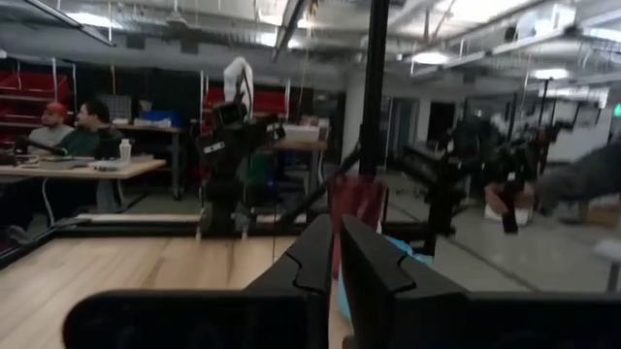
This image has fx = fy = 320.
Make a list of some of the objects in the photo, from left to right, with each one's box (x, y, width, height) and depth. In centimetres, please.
1. red storage bin: [0, 73, 70, 30], 372.3 cm
2. white bottle: [119, 139, 13, 25], 218.6 cm
3. whiteboard: [548, 109, 64, 53], 413.6 cm

